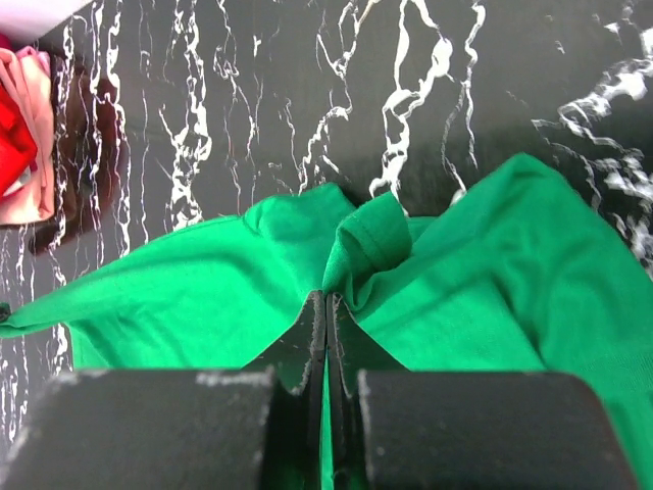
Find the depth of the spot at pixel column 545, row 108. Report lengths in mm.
~209 mm.
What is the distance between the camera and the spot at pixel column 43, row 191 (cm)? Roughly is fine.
~52 cm.
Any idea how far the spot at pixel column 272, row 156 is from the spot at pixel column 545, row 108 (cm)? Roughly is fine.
~19 cm.
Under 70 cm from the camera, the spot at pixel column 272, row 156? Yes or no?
Yes.
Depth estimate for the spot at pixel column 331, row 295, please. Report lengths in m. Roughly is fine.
~0.14 m.
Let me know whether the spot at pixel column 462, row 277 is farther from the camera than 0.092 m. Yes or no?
Yes.
